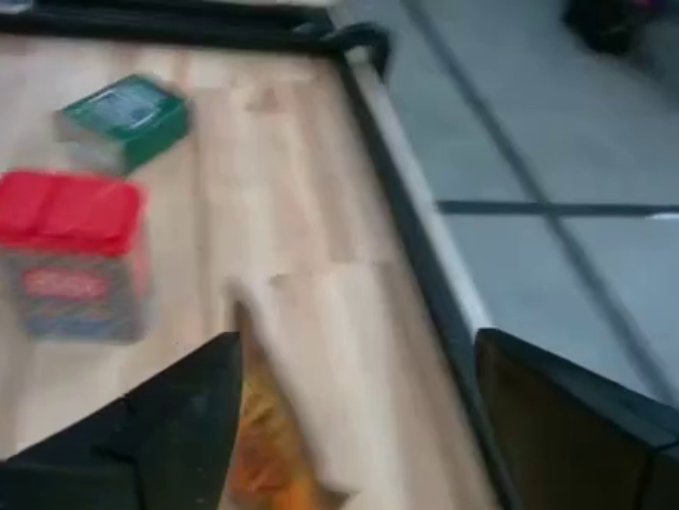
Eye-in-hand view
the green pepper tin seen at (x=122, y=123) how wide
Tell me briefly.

About 6.3 cm across.

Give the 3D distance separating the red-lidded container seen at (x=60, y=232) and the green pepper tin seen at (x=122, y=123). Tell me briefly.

Close to 16.1 cm.

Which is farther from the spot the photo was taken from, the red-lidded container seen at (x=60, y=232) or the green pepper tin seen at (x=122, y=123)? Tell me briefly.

That's the green pepper tin.

